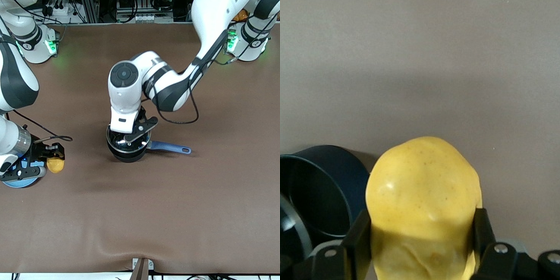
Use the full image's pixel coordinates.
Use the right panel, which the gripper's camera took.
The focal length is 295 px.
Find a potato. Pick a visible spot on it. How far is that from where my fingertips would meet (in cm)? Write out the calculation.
Where the fingertips would meet: at (423, 222), depth ≈ 16.4 cm
Potato: at (423, 217), depth ≈ 12.7 cm
Ahead = object depth - fingertip depth = 12.7 - 16.4 = -3.7 cm
Right of the fingertips ≈ 0.2 cm
Down from the fingertips ≈ -1.6 cm
Distance = √(ahead² + right² + down²) = √((-3.7)² + 0.2² + (-1.6)²) = 4.0 cm
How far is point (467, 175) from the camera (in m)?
0.147
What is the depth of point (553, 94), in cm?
37.1
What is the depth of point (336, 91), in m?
0.438
